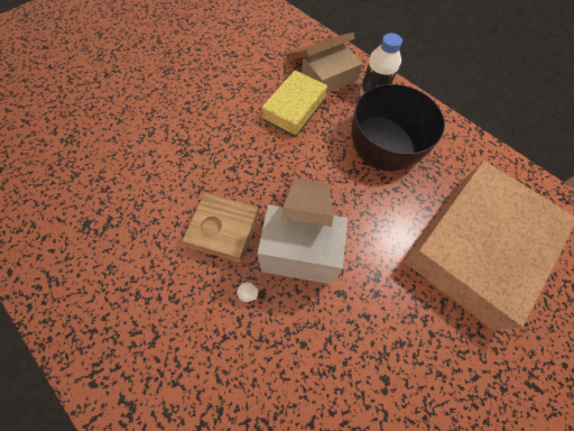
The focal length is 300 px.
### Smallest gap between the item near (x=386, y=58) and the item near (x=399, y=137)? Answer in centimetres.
Roughly 2.3 cm

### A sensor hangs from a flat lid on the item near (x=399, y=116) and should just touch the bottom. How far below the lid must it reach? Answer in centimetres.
Roughly 6.2 cm

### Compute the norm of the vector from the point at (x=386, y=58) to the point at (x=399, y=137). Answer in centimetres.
Roughly 12.9 cm

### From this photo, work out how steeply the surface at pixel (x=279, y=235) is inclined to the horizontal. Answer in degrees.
Roughly 0 deg

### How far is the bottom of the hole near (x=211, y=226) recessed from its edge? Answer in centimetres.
Roughly 0.8 cm

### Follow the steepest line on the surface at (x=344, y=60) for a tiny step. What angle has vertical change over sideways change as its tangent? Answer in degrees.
Roughly 0 deg

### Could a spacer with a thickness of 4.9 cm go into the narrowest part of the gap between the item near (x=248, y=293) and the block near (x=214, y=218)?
No

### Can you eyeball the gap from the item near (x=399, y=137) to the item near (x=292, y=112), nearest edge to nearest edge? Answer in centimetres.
Roughly 7.1 cm

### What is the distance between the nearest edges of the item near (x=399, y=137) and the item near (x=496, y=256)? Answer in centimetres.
Roughly 6.8 cm

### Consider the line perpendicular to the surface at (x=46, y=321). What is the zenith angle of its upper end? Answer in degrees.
Roughly 0 deg

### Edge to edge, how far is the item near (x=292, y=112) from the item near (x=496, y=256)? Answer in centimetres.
Roughly 26.3 cm

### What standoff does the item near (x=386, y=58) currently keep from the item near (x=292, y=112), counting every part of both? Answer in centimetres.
Roughly 7.0 cm

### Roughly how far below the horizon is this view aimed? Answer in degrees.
Roughly 66 deg

